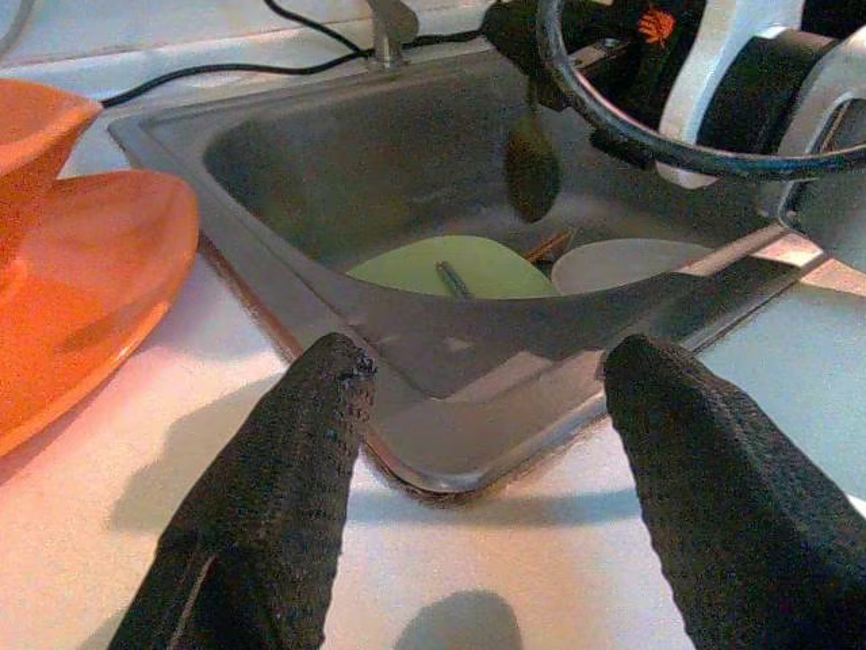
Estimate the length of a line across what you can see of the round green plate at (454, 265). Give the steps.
Real span ≈ 16.9 cm
Edges: (362, 262), (539, 269)
Span in pixels = √((539 − 362)² + (269 − 262)²) = 177 px
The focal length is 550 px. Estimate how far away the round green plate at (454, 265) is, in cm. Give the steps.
Distance from the camera = focal length × real span / span in pixels = 550 × 16.9 / 177 = 52.5 cm
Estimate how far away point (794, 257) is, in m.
0.219
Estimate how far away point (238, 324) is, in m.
0.203
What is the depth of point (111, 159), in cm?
35.4
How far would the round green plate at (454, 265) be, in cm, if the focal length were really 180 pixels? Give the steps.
Distance from the camera = focal length × real span / span in pixels = 180 × 16.9 / 177 = 17.2 cm
